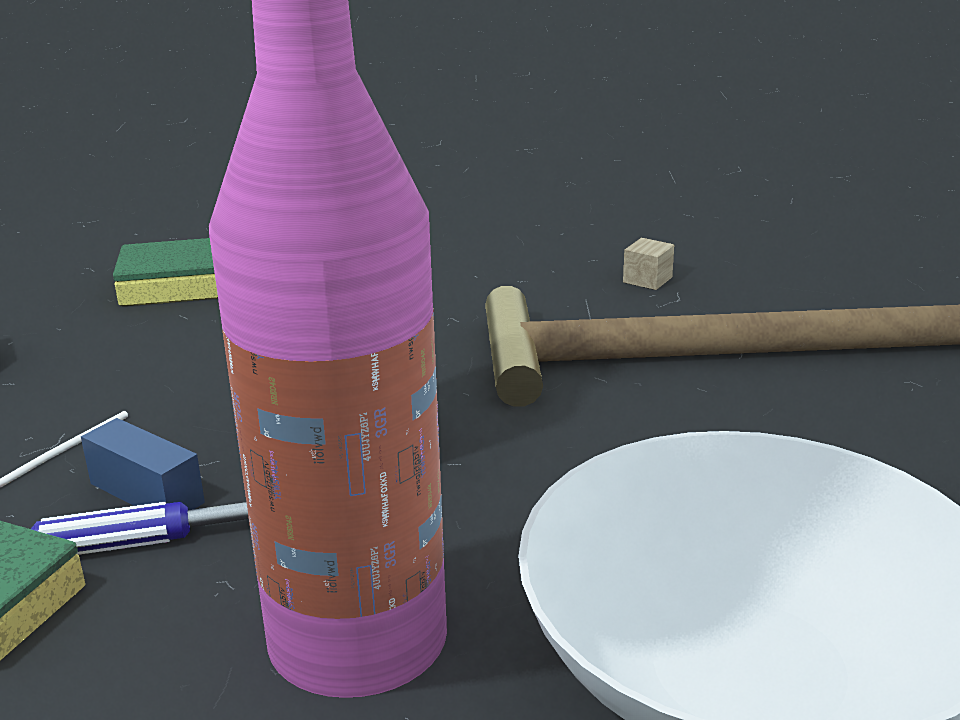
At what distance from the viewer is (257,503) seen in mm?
419

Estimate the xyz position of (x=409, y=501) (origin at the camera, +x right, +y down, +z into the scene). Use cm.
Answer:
(-2.6, 5.2, 41.7)

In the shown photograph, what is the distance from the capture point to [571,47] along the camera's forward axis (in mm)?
1456

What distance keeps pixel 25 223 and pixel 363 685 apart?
0.63 m

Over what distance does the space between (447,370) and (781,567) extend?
10.16 inches

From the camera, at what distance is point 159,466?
54.5cm

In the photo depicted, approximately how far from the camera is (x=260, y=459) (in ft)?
1.33

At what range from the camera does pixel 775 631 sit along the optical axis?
46.9cm

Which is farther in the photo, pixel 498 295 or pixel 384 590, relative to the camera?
pixel 498 295

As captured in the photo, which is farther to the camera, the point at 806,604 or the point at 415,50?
the point at 415,50

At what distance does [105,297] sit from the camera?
791 millimetres

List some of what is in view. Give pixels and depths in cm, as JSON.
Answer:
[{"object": "screwdriver", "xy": [136, 525], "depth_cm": 52.7}, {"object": "hammer", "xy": [693, 336], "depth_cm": 68.0}]

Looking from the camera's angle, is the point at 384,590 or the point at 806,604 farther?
the point at 806,604

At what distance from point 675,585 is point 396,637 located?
12.9cm

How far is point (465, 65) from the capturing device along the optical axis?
1.38m

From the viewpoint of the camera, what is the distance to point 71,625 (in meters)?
0.49

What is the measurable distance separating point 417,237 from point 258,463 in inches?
4.00

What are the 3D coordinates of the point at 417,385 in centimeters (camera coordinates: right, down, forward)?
(-2.2, 0.9, 40.1)
